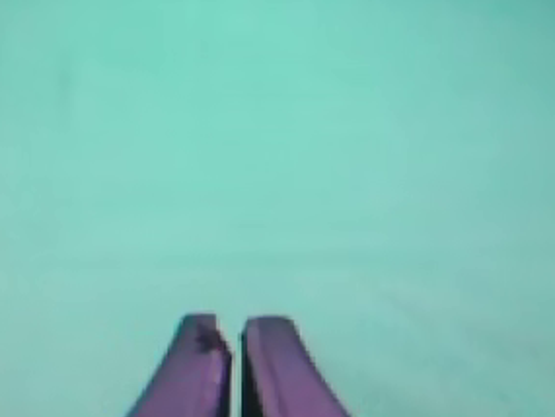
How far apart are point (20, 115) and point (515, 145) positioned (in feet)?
0.855

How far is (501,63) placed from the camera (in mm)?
510

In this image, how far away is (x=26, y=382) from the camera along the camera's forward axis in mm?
355

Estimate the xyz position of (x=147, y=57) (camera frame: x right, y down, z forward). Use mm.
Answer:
(-77, -89, 559)

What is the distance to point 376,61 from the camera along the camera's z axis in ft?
1.726

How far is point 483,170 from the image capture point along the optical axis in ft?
1.428

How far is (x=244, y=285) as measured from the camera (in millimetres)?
388

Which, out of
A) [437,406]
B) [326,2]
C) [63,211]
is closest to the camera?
[437,406]

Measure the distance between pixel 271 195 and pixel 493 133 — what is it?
112 millimetres

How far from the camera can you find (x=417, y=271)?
0.385 meters

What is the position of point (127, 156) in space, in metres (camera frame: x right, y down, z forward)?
(-0.075, -0.026, 0.473)

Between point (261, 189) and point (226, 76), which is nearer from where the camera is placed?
point (261, 189)

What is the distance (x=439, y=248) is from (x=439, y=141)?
8.0 centimetres

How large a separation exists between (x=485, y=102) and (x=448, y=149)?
45 mm

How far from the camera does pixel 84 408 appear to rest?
0.343 m

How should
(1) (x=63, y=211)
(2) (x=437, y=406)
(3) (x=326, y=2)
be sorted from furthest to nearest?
(3) (x=326, y=2), (1) (x=63, y=211), (2) (x=437, y=406)

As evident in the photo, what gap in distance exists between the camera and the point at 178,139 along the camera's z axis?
0.482m

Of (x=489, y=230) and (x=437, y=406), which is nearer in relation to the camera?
(x=437, y=406)

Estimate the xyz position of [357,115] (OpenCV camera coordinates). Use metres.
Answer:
(0.040, -0.047, 0.482)

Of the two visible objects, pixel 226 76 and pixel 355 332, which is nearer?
pixel 355 332

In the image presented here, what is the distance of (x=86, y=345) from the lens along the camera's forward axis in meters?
0.368

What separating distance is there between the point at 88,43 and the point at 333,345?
30.3 cm

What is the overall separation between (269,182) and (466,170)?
0.292 ft
